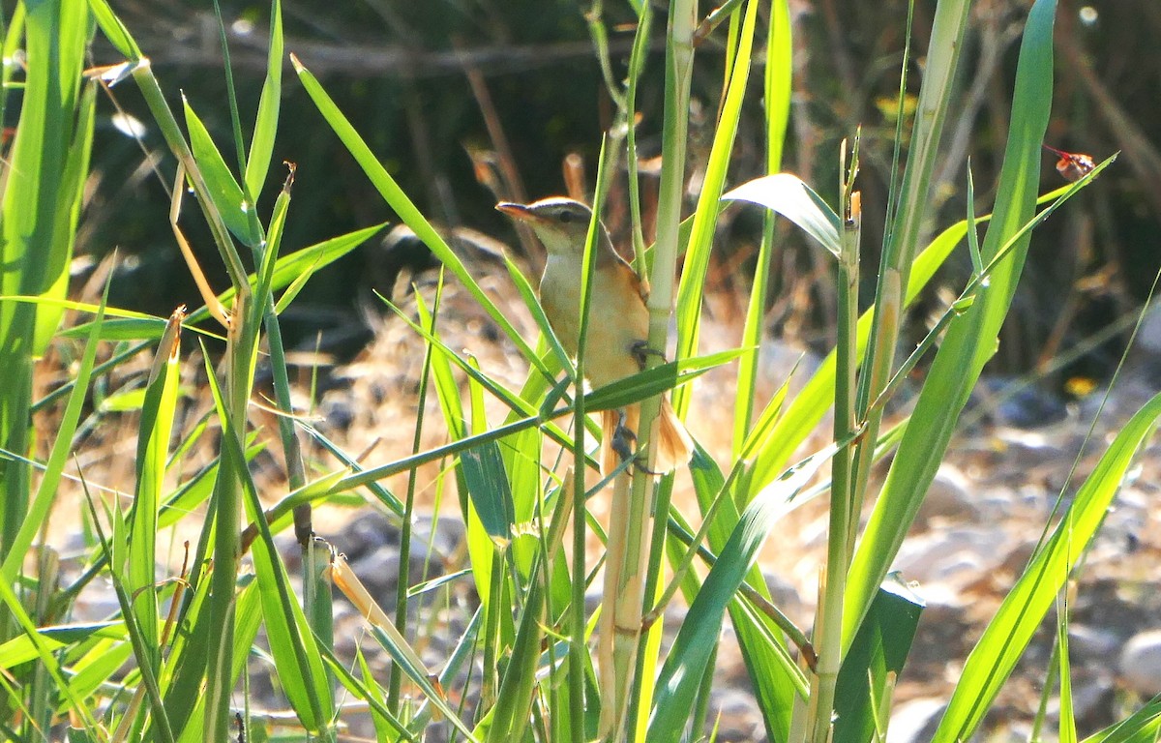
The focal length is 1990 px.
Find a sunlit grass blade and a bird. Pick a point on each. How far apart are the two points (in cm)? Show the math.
Sunlit grass blade: pixel (151, 490), depth ~ 69.5 cm
Bird: pixel (605, 321), depth ~ 92.1 cm
Gap across the image ~ 17.4 cm
Depth gap = 92.1 - 69.5 = 22.6 cm
Distance = sqrt(gap across the image**2 + depth gap**2) = sqrt(17.4**2 + 22.6**2) = 28.5 cm
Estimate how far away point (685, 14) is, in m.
0.66
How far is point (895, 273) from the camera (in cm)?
65.8
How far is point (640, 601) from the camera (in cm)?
67.3
